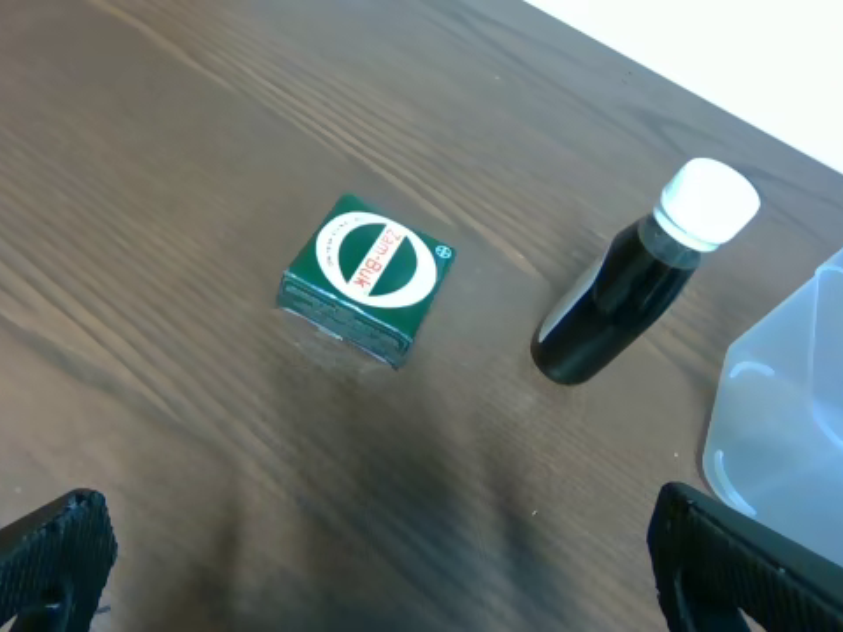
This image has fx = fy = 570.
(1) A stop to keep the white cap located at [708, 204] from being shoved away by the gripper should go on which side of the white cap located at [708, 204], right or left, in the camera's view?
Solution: right
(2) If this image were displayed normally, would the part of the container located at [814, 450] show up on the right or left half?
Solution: right
